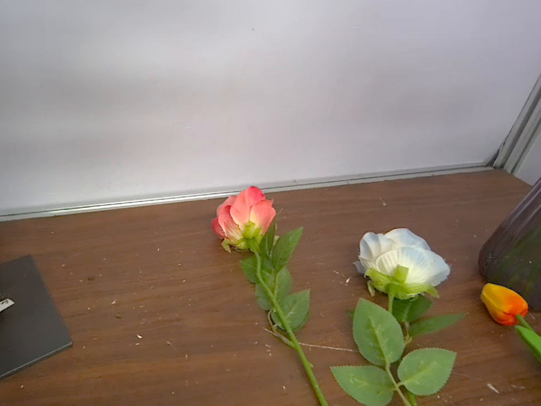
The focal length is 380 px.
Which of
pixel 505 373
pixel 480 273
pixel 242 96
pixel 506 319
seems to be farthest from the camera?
pixel 242 96

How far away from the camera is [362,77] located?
60.5cm

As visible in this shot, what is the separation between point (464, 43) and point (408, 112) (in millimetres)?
118

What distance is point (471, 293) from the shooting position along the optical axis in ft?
1.521

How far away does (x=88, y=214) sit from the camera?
1.553ft

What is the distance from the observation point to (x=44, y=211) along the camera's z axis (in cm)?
47.0

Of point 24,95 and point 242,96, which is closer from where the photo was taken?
point 24,95

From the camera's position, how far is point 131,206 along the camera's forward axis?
1.663 ft

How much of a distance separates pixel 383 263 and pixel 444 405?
132mm

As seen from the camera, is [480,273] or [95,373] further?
[480,273]

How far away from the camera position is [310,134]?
61.6 centimetres

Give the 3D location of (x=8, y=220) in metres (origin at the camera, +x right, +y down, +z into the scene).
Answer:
(-0.335, 0.021, 0.441)

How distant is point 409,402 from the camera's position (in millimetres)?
331

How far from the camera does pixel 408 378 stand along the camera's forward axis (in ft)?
1.065

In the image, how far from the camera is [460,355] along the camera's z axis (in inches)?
15.22

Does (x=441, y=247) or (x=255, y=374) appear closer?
(x=255, y=374)

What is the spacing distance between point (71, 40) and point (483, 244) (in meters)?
0.547

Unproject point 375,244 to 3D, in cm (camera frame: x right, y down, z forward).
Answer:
(11.0, 4.4, 42.5)

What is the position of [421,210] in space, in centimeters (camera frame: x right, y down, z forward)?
(22.2, 1.3, 60.9)

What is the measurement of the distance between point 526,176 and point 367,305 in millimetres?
593

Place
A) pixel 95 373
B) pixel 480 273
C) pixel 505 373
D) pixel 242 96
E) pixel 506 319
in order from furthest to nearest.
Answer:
pixel 242 96 → pixel 480 273 → pixel 506 319 → pixel 505 373 → pixel 95 373

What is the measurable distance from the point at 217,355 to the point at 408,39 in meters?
0.507

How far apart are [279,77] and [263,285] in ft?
0.947
